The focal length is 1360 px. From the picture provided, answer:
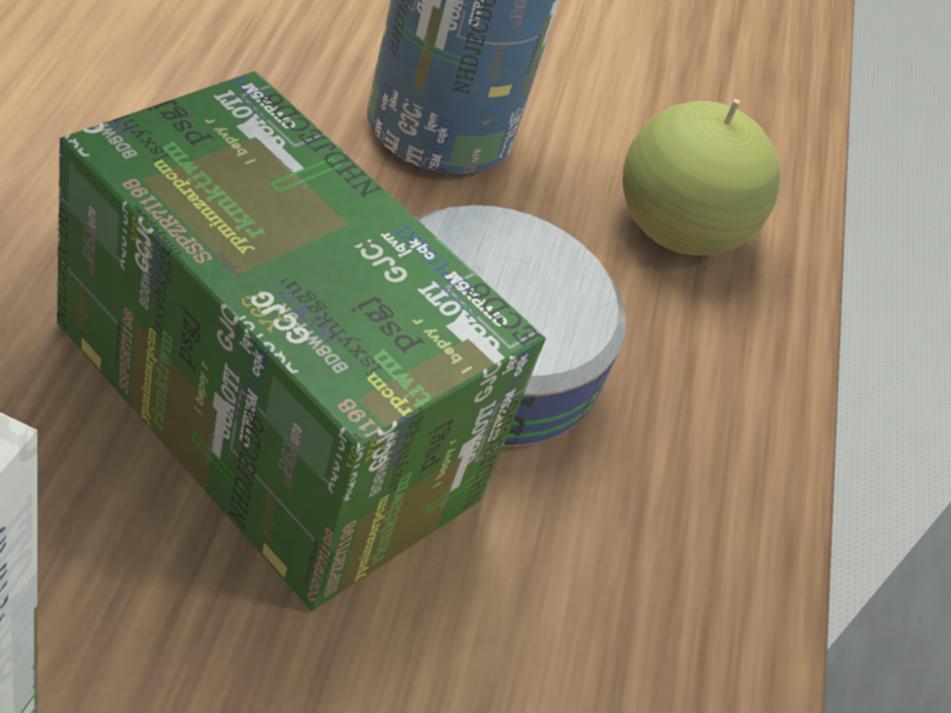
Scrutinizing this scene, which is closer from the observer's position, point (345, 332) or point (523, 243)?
point (345, 332)

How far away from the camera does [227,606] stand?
383 millimetres

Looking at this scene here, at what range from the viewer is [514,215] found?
47.0 cm

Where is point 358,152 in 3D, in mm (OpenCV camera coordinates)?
(-45, -79, 527)

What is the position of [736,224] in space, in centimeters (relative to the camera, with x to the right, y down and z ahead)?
(9.6, -4.9, 50.1)

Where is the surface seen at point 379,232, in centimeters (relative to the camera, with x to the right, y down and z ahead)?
(-2.7, -3.5, 38.4)

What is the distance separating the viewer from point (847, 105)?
63.2 cm

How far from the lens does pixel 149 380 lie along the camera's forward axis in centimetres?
40.2

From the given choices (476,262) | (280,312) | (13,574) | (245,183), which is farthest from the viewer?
(476,262)

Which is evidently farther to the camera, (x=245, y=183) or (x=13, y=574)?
(x=245, y=183)

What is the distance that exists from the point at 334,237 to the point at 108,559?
111 mm

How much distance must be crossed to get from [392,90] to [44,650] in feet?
0.803

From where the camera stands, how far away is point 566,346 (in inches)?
17.06

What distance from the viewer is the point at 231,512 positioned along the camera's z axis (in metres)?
0.399

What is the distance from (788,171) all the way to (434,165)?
0.165 metres

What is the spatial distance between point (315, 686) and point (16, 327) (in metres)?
0.154

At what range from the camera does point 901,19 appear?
259.5 cm

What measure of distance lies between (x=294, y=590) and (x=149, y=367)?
78mm

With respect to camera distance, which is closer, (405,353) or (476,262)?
(405,353)

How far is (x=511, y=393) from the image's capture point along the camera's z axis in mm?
382

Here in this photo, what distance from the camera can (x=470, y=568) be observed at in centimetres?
41.1

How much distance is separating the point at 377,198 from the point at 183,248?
0.061m

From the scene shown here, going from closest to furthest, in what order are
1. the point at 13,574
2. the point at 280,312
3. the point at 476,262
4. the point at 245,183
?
the point at 13,574, the point at 280,312, the point at 245,183, the point at 476,262
